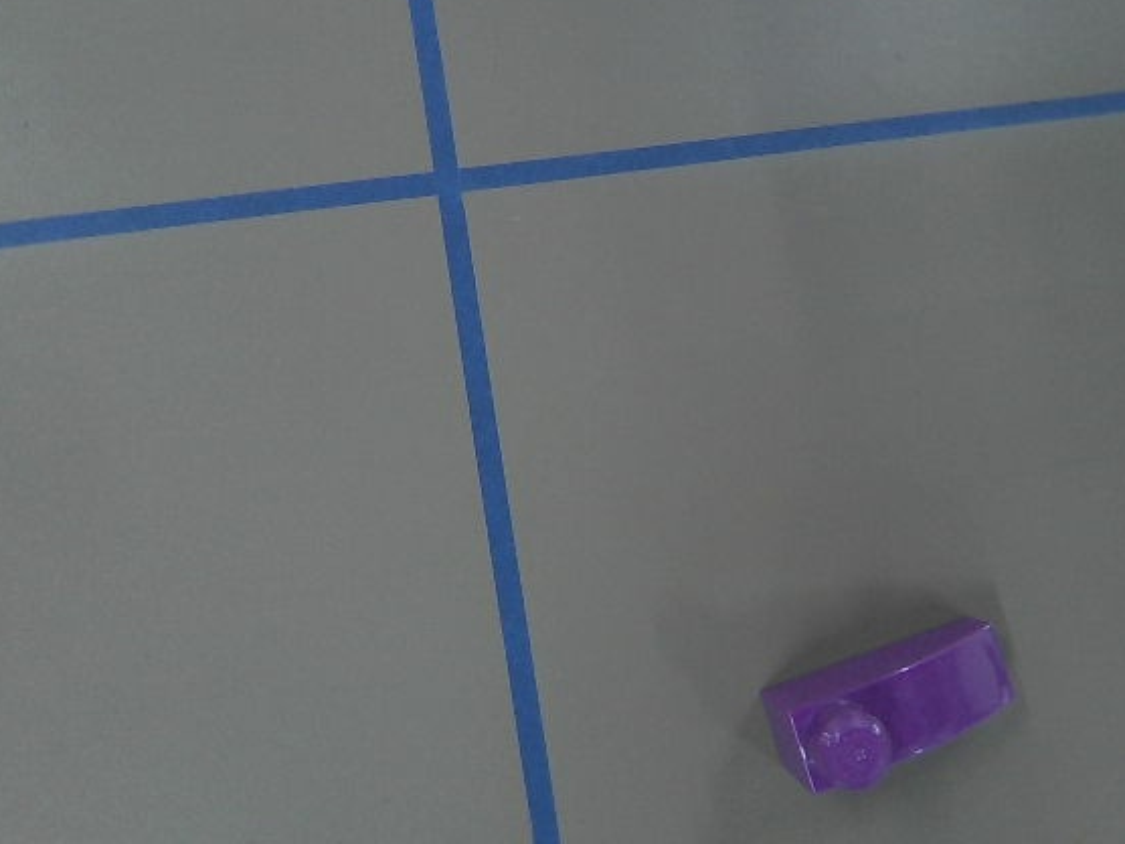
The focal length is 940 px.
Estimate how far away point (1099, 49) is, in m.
0.43
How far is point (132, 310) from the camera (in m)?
0.36
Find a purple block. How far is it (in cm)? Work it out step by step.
Position in the image: (873, 711)
Endpoints: (780, 751), (1007, 670)
Size in pixels = sqrt((1007 - 780)**2 + (751 - 670)**2) = 241 px
Real size ~ 9.4 cm
Depth = focal length * real size / size in pixels = 940 * 9.4 / 241 = 36.7 cm
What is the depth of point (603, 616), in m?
0.37
